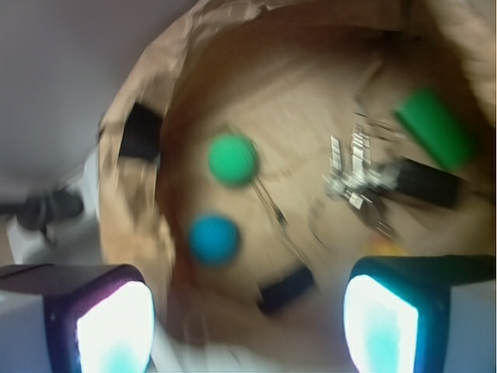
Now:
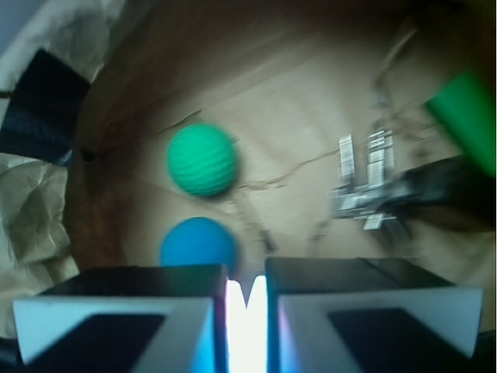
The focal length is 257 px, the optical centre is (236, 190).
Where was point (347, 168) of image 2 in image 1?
[336, 162]
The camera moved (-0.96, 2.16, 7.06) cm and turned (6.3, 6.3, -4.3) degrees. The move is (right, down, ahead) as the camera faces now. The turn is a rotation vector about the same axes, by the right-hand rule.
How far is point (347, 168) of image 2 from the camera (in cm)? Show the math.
In image 1: (336, 162)
Lens distortion: small
Without the rotation = (336, 162) rotated by (-6.3, -6.3, 4.3) degrees = (305, 197)
Shift in x = 305 − 347 = -42 px
Pixels from centre = 305 − 236 = 69 px
Depth = (focal length × move right − pixels from centre × move ahead) ÷ shift = (257 × (-0.96) − 69 × 7.06) ÷ (-42) = (-246.72 − 487.14) ÷ (-42) = -733.86 ÷ (-42) = 17.5 cm
